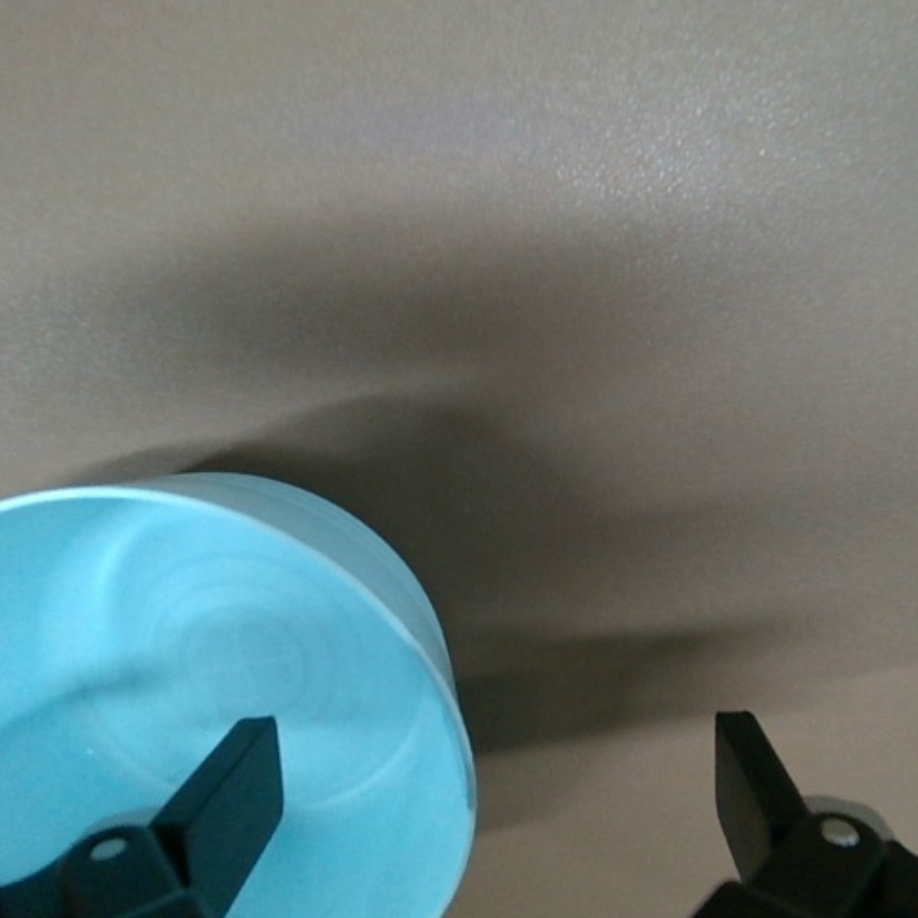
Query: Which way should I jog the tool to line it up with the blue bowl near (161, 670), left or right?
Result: Easy: left.
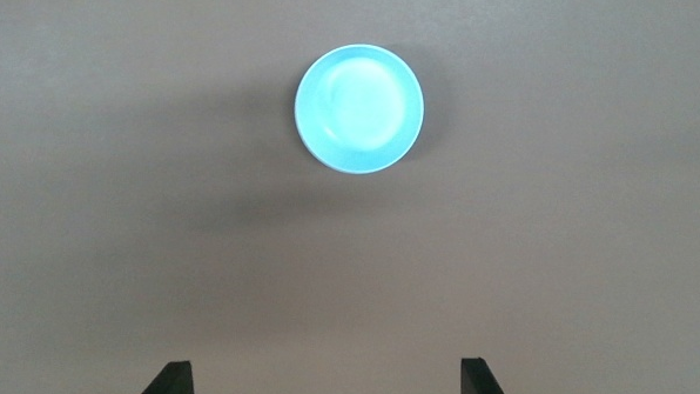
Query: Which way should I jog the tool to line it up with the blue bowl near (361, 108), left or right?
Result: Easy: right.
